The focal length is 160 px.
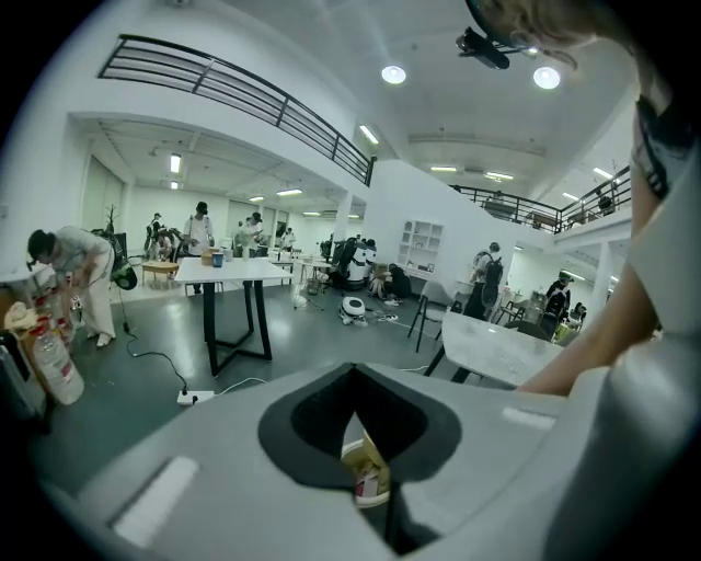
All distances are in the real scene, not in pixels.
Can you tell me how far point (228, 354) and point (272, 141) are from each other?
297.0 centimetres

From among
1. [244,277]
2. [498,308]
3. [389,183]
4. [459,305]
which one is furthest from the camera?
[389,183]

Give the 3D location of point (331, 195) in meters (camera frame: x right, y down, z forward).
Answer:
(-0.588, -2.524, 4.435)

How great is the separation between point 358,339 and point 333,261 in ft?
6.762

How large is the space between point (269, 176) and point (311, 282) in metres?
2.836

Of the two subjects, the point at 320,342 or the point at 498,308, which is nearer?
the point at 320,342

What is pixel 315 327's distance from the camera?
1860mm

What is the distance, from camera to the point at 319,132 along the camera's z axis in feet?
9.010

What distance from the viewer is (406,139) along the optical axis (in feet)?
16.937

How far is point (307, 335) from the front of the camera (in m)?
1.654

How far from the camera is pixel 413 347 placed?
1.780 metres

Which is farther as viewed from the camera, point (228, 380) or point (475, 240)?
point (475, 240)

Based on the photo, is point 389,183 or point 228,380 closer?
point 228,380

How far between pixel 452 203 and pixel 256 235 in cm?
420.7

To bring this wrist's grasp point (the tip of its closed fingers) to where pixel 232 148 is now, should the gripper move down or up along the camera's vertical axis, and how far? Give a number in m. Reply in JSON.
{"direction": "up", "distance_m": 2.322}

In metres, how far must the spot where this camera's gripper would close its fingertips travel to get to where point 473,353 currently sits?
0.620

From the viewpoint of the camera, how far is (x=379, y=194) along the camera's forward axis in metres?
4.150

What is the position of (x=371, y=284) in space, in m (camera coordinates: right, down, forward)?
(0.433, 0.031, 3.541)

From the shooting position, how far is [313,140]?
2638mm

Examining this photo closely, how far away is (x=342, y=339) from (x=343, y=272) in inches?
60.00

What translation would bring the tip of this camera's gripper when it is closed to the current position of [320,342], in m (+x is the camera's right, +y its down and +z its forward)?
(-0.321, 0.541, 1.475)

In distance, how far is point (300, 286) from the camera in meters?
3.140

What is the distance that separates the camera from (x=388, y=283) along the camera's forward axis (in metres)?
3.152

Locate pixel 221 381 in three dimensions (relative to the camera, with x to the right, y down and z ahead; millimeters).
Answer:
(-874, 667, 846)

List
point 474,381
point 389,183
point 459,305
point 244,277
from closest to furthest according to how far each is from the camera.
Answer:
point 244,277 < point 474,381 < point 459,305 < point 389,183

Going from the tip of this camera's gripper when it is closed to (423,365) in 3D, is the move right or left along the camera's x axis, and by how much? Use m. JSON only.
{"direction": "right", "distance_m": 0.712}

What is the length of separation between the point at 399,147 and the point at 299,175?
4.276 metres
